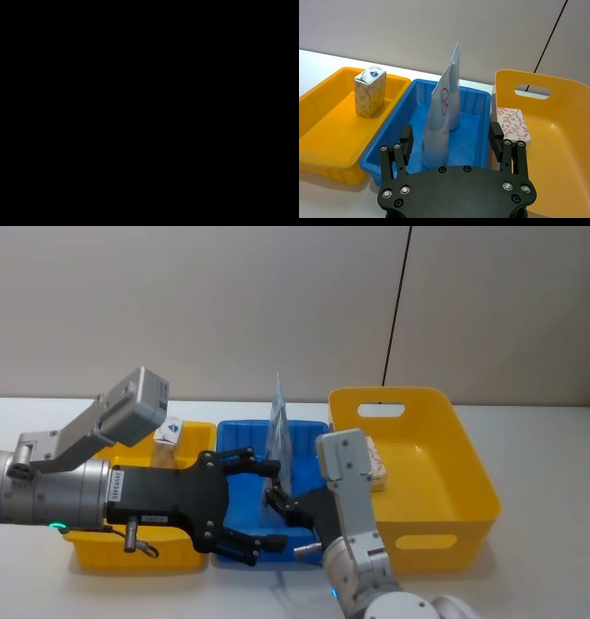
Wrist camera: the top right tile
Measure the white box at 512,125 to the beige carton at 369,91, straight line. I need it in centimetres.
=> ~30.1 cm
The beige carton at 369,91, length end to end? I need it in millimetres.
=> Approximately 109 mm.
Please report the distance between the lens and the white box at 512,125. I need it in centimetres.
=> Around 38.2 cm.
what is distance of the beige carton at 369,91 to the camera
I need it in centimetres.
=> Roughly 34.2 cm.
